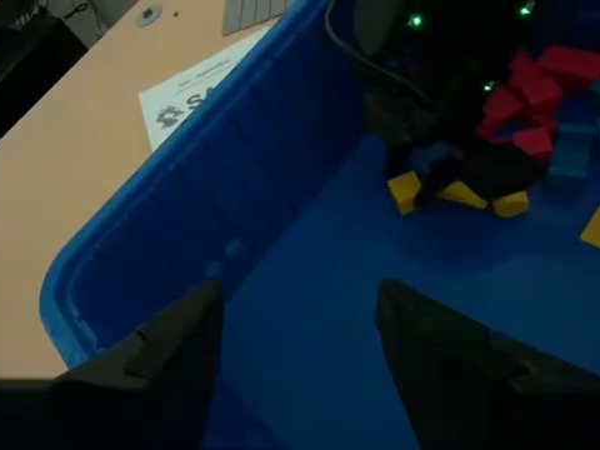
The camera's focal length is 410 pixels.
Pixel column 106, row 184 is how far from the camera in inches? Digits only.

25.6

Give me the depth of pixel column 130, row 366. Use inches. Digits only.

2.3

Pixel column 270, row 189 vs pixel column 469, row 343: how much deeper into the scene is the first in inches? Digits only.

14.2

